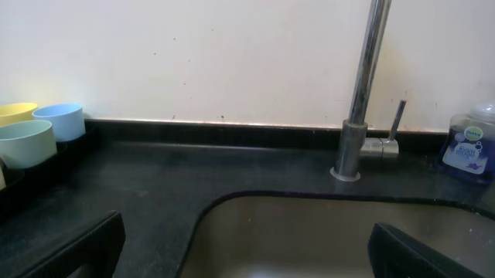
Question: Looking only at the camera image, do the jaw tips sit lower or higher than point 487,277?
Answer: The jaw tips are higher in the camera image.

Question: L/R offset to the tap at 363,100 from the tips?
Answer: For the tap at 363,100: 17 cm to the right.

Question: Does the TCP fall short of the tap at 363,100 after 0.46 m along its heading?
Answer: nope

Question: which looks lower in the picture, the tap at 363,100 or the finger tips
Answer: In the picture, the finger tips appear lower than the tap at 363,100.

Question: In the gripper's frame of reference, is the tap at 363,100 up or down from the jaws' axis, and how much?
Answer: The up/down move of the end effector in its own frame that lines it up with the tap at 363,100 is 5 cm down.

